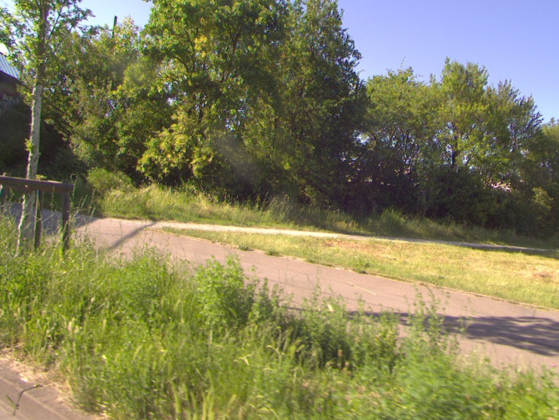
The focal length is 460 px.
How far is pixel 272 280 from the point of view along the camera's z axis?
7.53 metres

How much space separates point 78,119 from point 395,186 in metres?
17.6

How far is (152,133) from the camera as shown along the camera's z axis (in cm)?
2110

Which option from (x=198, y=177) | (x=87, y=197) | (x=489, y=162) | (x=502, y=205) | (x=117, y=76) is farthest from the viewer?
(x=489, y=162)

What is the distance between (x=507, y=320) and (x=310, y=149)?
1730cm

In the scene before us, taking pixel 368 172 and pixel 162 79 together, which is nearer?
pixel 162 79

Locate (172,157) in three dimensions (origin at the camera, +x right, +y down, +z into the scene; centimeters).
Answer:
(-419, -201, 1919)

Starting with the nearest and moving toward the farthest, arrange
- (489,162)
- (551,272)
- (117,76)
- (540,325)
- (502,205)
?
(540,325) < (551,272) < (117,76) < (502,205) < (489,162)

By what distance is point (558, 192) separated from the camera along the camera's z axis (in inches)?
1161

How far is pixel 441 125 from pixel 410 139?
18.8ft

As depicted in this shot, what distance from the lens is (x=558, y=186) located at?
29.7 metres

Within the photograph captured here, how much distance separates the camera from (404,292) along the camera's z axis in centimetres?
738

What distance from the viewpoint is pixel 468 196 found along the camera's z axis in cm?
2602

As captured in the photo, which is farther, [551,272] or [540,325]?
[551,272]

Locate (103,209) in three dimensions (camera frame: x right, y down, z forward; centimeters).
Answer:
(-535, -2, 1512)

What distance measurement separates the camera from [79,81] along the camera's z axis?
23.2 meters

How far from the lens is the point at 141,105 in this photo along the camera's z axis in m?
22.8

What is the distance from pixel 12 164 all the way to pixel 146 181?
8.83 m

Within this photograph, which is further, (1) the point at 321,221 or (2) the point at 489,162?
(2) the point at 489,162

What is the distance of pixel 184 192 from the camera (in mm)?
18714

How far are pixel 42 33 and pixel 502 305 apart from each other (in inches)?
287

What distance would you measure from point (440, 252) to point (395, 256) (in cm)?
274

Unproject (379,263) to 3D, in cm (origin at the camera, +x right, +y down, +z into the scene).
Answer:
(220, 112, 998)
